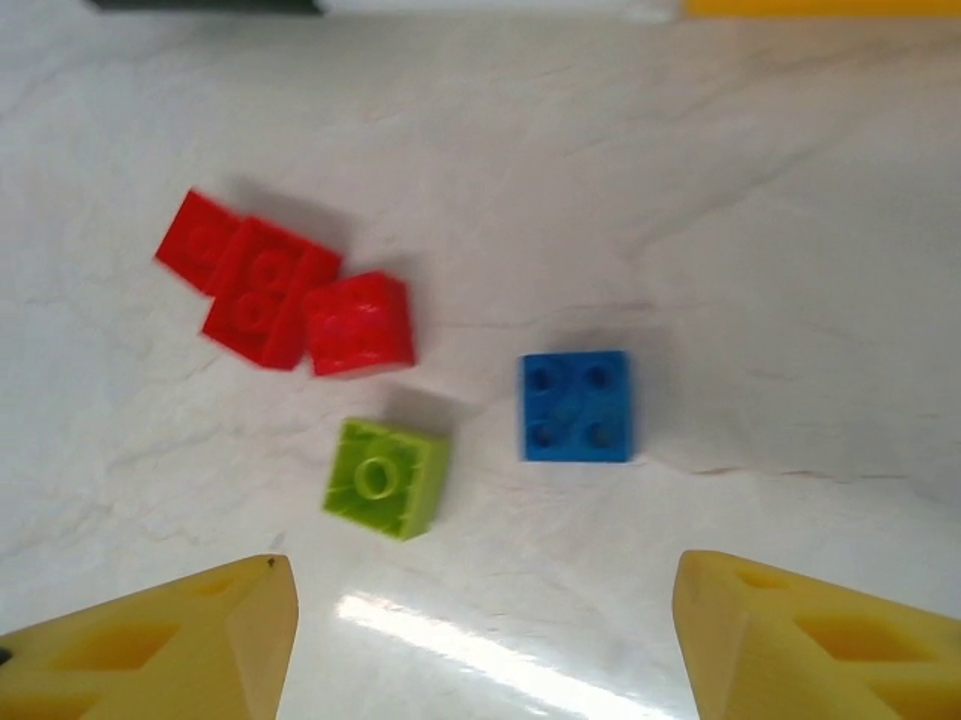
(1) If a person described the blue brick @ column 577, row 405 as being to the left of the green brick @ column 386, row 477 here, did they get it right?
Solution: no
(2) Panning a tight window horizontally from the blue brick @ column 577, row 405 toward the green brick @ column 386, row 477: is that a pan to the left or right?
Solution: left
